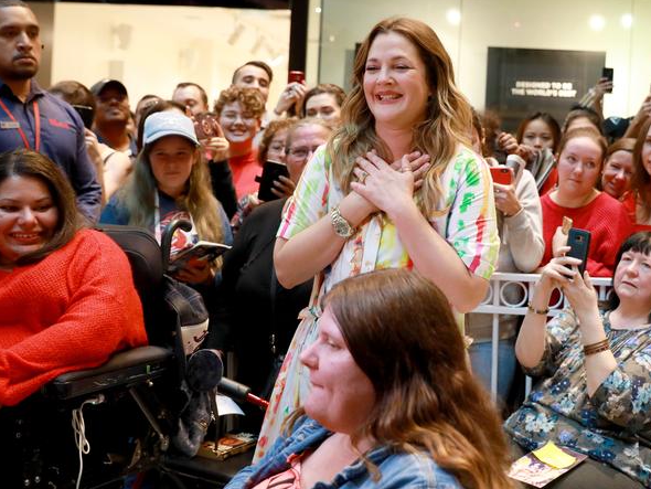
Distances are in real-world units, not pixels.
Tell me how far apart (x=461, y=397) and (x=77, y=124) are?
126 inches

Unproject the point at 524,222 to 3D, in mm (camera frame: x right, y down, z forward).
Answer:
(737, -82, 3590)

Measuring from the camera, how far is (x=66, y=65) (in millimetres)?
8429

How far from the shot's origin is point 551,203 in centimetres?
407

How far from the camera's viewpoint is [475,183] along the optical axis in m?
2.26

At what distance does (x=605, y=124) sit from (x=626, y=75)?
122 cm

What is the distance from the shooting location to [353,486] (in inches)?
59.8

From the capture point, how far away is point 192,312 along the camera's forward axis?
3217 mm

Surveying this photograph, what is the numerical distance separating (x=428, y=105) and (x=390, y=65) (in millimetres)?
147

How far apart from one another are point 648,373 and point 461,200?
1118 mm

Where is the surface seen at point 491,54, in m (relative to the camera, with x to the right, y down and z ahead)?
(1.27, -1.45, 7.41)

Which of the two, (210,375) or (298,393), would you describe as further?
(210,375)

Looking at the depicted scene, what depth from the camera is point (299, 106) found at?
5.39m

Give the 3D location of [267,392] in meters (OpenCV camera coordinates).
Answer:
(-0.20, 0.51, 3.34)

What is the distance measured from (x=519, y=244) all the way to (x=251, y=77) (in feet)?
8.67

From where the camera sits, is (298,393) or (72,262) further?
(72,262)

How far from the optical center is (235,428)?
12.2ft

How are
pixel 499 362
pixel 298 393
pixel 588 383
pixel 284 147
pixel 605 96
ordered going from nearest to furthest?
pixel 298 393
pixel 588 383
pixel 499 362
pixel 284 147
pixel 605 96

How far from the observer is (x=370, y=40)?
7.78 ft

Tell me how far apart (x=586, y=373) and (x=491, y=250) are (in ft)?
3.34

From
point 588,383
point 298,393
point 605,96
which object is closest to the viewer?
point 298,393

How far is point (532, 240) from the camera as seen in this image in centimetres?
359

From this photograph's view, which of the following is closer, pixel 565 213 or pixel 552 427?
pixel 552 427
